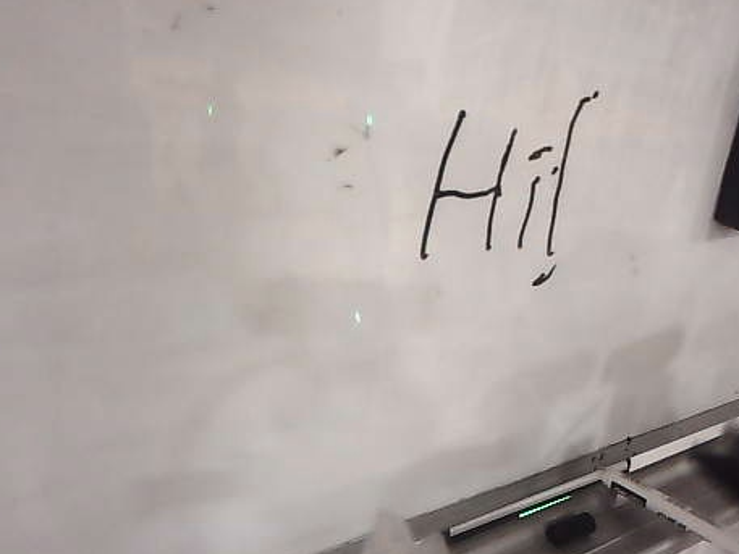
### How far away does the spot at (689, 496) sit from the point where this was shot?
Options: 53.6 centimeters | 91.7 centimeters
53.6 centimeters

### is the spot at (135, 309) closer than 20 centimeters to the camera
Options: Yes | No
No

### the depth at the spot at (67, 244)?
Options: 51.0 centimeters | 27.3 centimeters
27.3 centimeters

